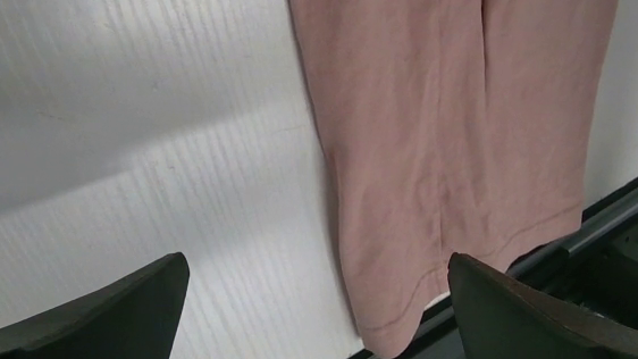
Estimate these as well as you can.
Query: Distance from the end of the fingers to the fabric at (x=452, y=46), please.
Result: It measures 154 mm.
